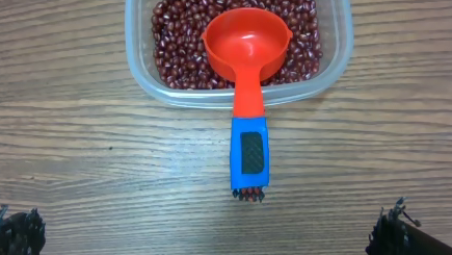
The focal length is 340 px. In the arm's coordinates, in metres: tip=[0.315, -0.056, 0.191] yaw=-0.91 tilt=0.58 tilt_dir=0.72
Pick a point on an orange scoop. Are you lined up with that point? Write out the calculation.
Orange scoop: pixel (246, 36)
Where the gripper would land: (220, 182)
Gap right in the picture: about 0.023 m
Gap up in the picture: about 0.122 m
Picture right, in the arm's axes = (cos(yaw), sin(yaw)) = (cos(-0.91), sin(-0.91)) = (0.614, -0.790)
Picture up, in the arm's axes = (-sin(yaw), cos(yaw)) = (0.790, 0.614)
Move = gap right * picture right + gap up * picture up = 0.023 * (0.614, -0.790) + 0.122 * (0.790, 0.614) = (0.111, 0.057) m
Goal = tip + move = (0.315, -0.056) + (0.111, 0.057) = (0.426, 0.001) m
Length of the move = sqrt(0.111^2 + 0.057^2) = 0.125 m
Lined up (within 0.02 m)? 0.125 >= 0.02, so no
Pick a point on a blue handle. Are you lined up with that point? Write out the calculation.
Blue handle: pixel (248, 155)
Where the gripper would land: (220, 182)
Gap right in the picture: about 0.019 m
Gap up in the picture: about 0.022 m
Picture right, in the arm's axes = (cos(yaw), sin(yaw)) = (cos(-0.91), sin(-0.91)) = (0.614, -0.790)
Picture up, in the arm's axes = (-sin(yaw), cos(yaw)) = (0.790, 0.614)
Move = gap right * picture right + gap up * picture up = 0.019 * (0.614, -0.790) + 0.022 * (0.790, 0.614) = (0.029, -0.002) m
Goal = tip + move = (0.315, -0.056) + (0.029, -0.002) = (0.344, -0.058) m
Length of the move = sqrt(0.029^2 + (-0.002)^2) = 0.029 m
Lined up (within 0.02 m)? 0.029 >= 0.02, so no
